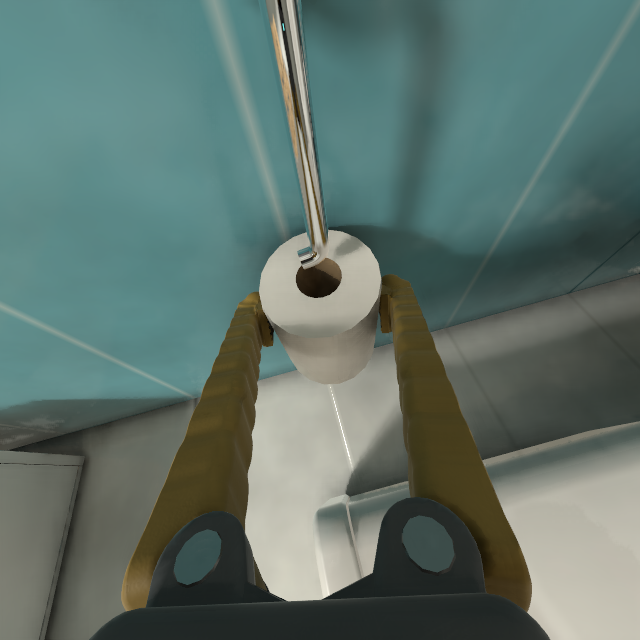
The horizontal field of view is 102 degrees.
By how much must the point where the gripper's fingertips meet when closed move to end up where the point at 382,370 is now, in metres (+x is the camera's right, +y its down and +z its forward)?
(0.111, 0.106, 0.241)

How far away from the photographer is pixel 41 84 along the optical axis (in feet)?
0.41

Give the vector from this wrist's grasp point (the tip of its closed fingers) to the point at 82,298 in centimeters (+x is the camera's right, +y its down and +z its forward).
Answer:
(-22.2, -0.7, 0.4)

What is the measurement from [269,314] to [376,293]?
75mm

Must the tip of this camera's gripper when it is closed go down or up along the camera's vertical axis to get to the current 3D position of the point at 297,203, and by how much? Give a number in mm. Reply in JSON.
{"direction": "up", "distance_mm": 82}

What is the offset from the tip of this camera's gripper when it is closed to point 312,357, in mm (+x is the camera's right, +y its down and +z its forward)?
(-9, 40, -43)

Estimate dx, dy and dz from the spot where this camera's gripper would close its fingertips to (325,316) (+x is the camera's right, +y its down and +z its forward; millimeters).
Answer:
(0, 10, -61)

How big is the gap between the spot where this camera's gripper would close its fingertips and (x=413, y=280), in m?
0.17

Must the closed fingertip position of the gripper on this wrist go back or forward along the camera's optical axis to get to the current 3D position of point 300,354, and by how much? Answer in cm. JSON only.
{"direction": "back", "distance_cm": 3.9}

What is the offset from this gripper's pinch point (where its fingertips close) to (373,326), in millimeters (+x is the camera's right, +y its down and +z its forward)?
(37, 18, -35)

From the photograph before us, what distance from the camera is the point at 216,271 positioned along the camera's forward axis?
0.817 ft

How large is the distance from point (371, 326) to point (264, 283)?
8.6 centimetres

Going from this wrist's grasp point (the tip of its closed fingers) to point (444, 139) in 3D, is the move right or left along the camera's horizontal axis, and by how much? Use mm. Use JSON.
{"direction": "right", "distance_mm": 91}

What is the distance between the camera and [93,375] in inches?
13.59

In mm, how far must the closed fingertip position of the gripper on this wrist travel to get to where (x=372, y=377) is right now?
279

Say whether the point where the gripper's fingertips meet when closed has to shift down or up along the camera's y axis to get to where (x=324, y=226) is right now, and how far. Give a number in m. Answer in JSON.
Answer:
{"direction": "up", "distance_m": 0.040}

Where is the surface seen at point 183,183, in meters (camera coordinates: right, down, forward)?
(-0.094, -0.094, 0.178)

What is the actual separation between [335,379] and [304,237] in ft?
0.41

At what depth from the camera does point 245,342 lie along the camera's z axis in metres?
0.15

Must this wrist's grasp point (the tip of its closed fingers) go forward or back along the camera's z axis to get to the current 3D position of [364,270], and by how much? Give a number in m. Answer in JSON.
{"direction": "back", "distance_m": 0.044}
